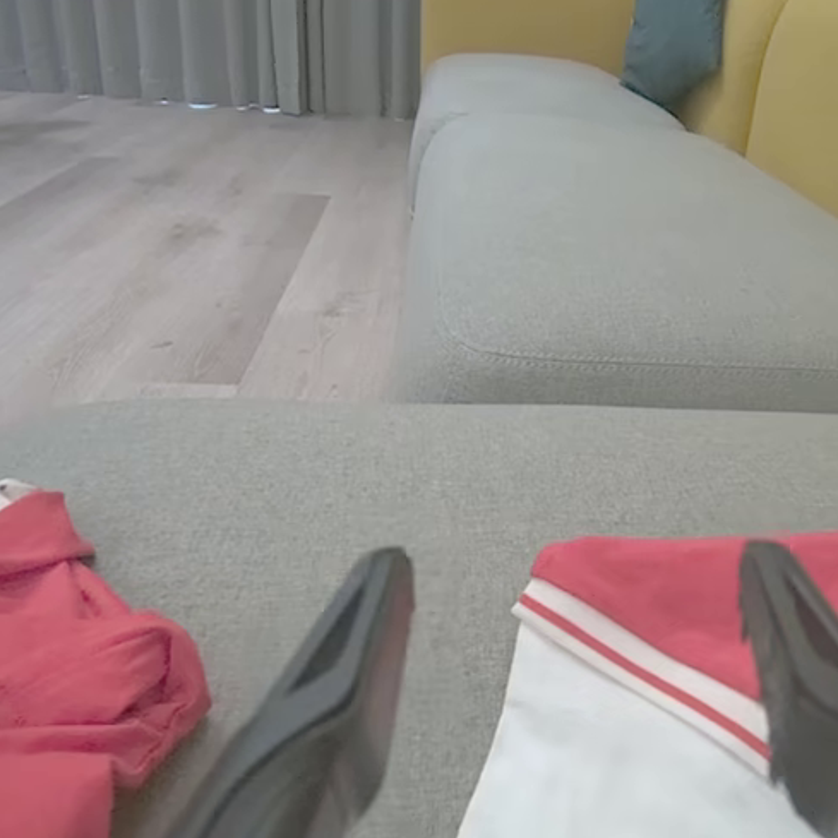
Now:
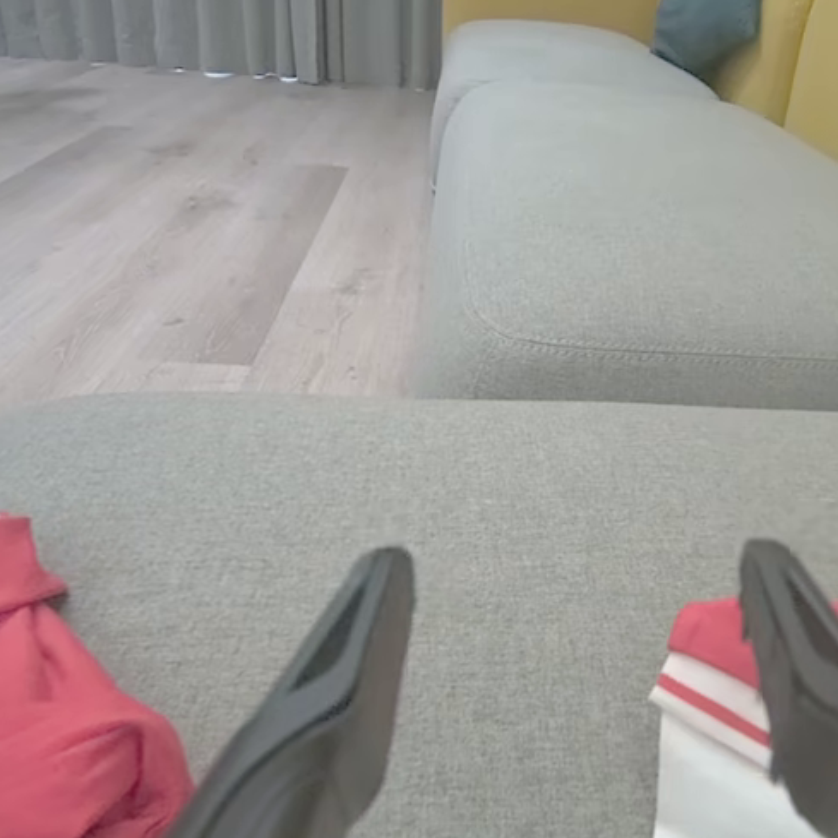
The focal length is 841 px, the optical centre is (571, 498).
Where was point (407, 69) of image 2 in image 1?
[387, 100]
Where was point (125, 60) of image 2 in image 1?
[111, 93]
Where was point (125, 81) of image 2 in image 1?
[112, 113]
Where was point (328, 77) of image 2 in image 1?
[310, 109]
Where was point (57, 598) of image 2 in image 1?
[88, 558]
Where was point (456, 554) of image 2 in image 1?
[421, 523]
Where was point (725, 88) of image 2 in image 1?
[690, 118]
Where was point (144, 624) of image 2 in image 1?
[160, 579]
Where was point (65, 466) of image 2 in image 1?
[85, 459]
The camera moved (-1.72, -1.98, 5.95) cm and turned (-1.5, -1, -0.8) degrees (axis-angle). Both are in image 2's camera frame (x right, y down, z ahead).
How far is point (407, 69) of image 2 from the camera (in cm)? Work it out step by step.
Match in image 1: (387, 100)
Lens distortion: small
Without the rotation = (387, 100) rotated by (1.5, 1, 0.8) degrees = (406, 72)
Disparity in y = 72 - 69 = 3 px, too small to triangulate
Depth ≈ 340.7 cm
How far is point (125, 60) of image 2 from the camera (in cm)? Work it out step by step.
Match in image 1: (111, 93)
Lens distortion: too large to triangulate
Depth ≈ 325.3 cm
